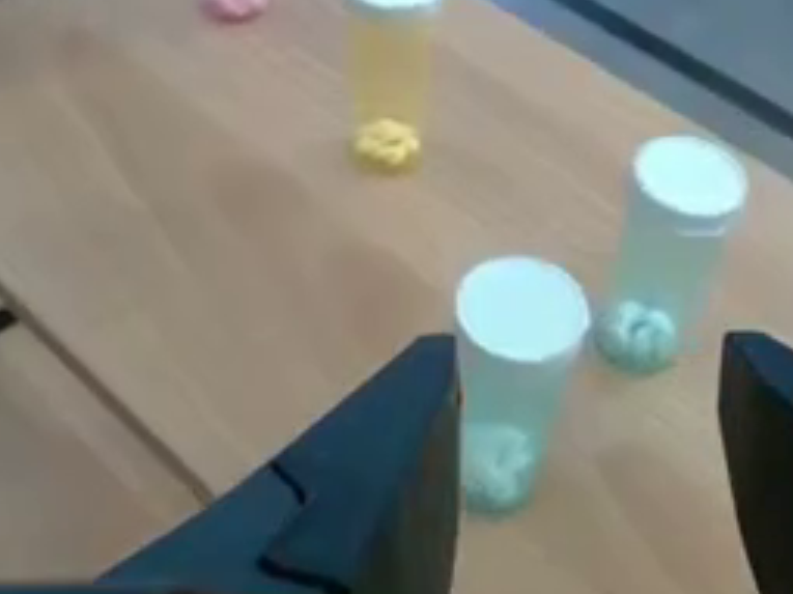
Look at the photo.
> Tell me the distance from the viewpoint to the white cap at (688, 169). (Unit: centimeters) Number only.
23.1
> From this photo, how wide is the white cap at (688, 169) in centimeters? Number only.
2.7
